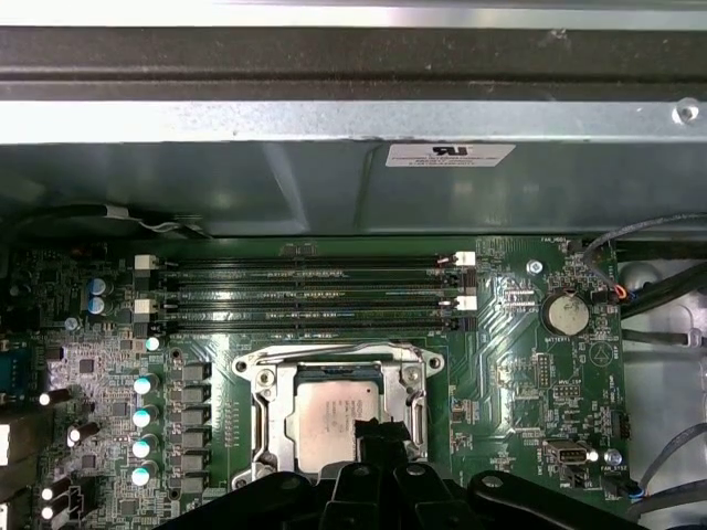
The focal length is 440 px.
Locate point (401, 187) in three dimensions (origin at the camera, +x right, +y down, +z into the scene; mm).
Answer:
(15, -27, 139)

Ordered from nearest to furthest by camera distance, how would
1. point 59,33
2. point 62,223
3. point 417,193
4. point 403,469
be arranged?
point 59,33 → point 403,469 → point 417,193 → point 62,223

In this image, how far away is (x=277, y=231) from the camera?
21.1 cm

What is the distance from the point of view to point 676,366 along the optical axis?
0.232 metres

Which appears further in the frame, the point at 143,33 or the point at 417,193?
the point at 417,193

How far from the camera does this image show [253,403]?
0.673ft

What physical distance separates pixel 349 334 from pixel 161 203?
0.102 m

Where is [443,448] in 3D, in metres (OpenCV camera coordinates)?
(0.044, 0.086, 0.211)

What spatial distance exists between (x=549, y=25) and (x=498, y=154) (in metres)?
0.040

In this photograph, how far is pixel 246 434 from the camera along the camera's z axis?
208 mm

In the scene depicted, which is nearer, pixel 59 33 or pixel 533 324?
pixel 59 33

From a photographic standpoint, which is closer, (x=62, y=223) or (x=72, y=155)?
(x=72, y=155)

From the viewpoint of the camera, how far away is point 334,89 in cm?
7.0

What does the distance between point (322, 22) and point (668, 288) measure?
9.43 inches

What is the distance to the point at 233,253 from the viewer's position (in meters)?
0.215

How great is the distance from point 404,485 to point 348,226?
0.394 feet

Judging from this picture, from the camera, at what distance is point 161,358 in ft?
0.691

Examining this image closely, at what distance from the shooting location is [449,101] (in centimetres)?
7.0

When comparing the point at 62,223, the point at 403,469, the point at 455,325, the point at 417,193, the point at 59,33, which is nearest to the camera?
the point at 59,33

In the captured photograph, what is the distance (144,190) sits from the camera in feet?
0.492

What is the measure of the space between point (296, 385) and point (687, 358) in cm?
20.9

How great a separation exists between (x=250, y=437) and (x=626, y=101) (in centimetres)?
19.8

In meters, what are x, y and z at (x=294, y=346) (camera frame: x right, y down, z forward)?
(-0.029, 0.036, 0.212)
